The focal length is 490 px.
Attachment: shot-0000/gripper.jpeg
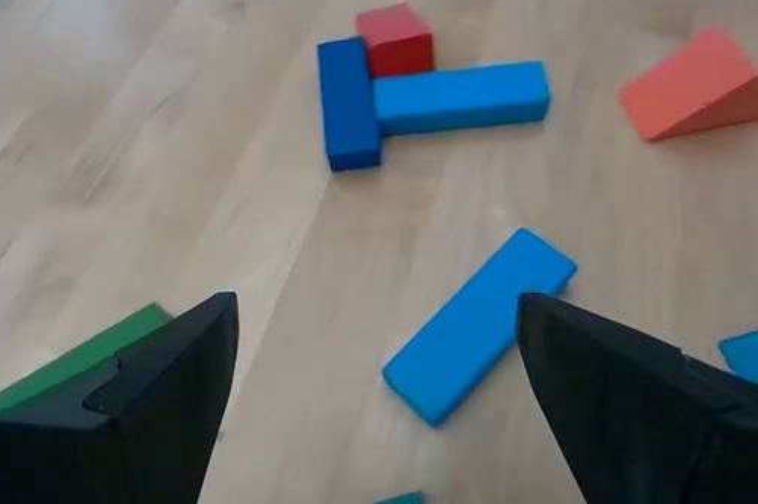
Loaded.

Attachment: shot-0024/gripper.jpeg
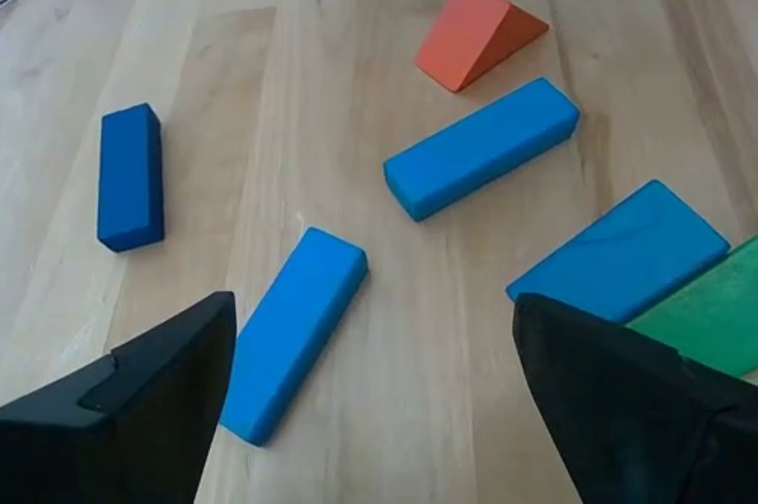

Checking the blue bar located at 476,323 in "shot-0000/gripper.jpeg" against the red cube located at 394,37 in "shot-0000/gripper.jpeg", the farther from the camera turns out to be the red cube.
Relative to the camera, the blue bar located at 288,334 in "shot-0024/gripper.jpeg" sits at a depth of 17 cm.
